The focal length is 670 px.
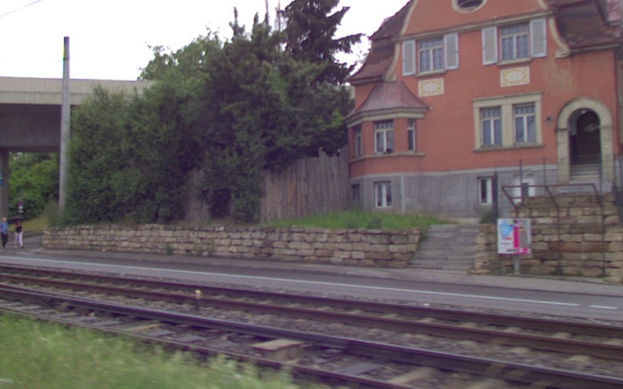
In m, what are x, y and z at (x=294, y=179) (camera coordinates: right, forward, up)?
(-0.76, 29.23, 0.63)

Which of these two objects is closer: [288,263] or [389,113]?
[288,263]

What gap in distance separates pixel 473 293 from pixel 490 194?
1300cm

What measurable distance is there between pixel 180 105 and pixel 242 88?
5.94m

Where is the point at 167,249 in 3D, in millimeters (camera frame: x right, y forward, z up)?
(-6410, 29591, -2379)

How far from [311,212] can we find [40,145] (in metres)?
25.9

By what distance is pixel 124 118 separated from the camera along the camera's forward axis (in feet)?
105

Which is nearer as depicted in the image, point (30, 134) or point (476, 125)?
point (476, 125)

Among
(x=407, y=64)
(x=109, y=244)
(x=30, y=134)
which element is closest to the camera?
(x=407, y=64)

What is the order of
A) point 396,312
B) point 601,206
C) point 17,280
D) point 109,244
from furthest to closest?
point 109,244 → point 601,206 → point 17,280 → point 396,312

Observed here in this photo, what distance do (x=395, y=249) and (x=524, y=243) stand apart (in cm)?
418

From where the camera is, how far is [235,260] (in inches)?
1047

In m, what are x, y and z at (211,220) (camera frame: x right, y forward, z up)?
(-4.50, 29.93, -1.14)

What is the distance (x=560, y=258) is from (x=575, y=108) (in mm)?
7164

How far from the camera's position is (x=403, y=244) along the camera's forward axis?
896 inches

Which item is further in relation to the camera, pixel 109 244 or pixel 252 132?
pixel 109 244

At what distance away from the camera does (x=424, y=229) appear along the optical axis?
2444cm

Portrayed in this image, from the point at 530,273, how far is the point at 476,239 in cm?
208

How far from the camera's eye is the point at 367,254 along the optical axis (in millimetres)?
23338

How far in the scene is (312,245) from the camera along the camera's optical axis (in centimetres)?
2483

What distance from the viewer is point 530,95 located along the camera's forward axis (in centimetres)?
2756

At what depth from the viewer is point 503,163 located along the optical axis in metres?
27.9

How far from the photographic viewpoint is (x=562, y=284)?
1831cm
